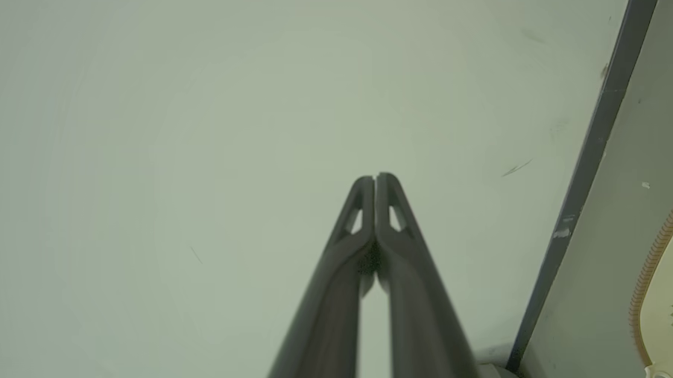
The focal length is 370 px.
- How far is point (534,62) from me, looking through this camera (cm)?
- Point (534,62) sits about 54.6 cm away.
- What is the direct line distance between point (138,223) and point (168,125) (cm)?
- roughly 19.6 cm
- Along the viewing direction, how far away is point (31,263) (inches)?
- About 24.9 in.
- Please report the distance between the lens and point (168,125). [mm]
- The depth is 529 mm.
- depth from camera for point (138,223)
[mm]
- Approximately 624 mm.
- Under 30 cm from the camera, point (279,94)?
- no
